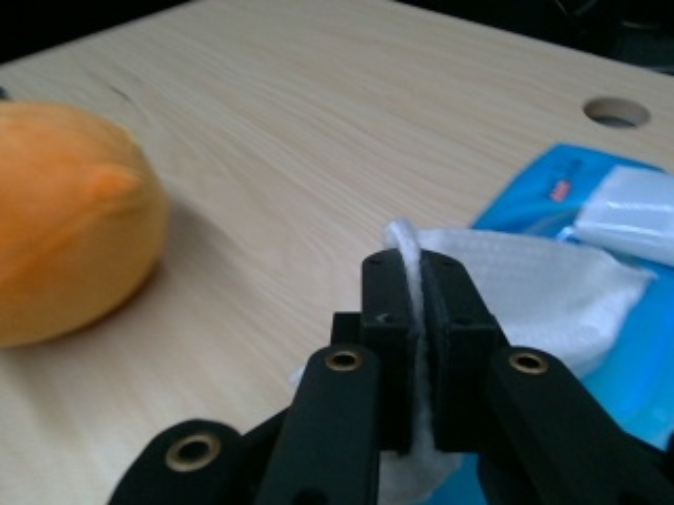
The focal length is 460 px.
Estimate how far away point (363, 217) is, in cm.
29.5
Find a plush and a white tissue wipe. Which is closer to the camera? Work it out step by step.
Plush: at (41, 200), depth ≈ 19.4 cm
White tissue wipe: at (561, 293), depth ≈ 15.3 cm
Depths: 15.3 < 19.4
Closer: white tissue wipe
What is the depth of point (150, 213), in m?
0.231
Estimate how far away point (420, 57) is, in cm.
45.7
